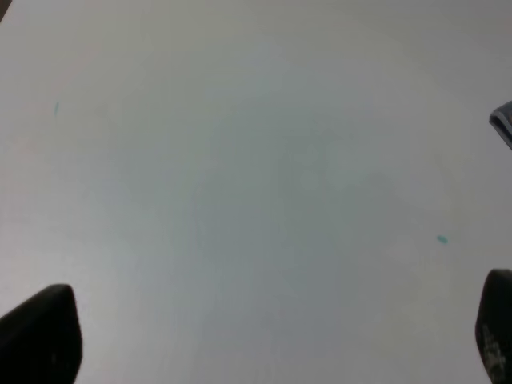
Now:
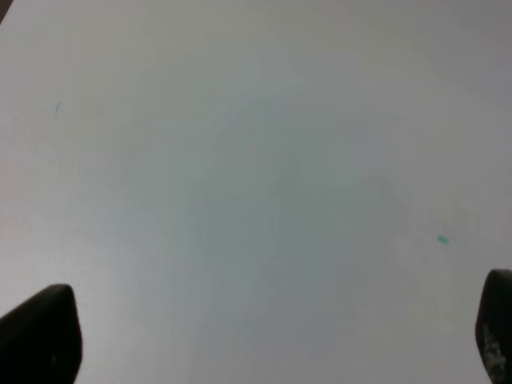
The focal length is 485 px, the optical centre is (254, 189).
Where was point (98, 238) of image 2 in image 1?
[97, 238]
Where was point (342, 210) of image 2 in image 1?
[341, 210]
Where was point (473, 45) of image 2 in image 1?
[471, 45]
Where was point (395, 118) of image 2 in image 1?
[394, 118]
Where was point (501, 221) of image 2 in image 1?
[499, 221]
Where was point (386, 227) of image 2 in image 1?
[385, 227]
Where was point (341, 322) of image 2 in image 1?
[340, 322]
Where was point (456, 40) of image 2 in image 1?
[455, 40]
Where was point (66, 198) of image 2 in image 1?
[64, 197]
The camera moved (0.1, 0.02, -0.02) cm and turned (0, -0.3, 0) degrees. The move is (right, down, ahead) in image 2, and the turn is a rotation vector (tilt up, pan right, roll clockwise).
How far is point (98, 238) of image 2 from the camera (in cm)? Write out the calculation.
Same point in image 1: (97, 238)
Lens distortion: small
Without the rotation = (97, 238) rotated by (0, 0.3, 0) degrees = (100, 238)
Parallax in x = 100 - 98 = 2 px, too small to triangulate
Depth by eye ≈ 29.6 cm
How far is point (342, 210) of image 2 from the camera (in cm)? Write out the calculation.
Same point in image 1: (341, 210)
Lens distortion: small
Without the rotation = (341, 210) rotated by (0, 0.3, 0) degrees = (344, 210)
Parallax in x = 344 - 342 = 2 px, too small to triangulate
Depth by eye ≈ 33.1 cm
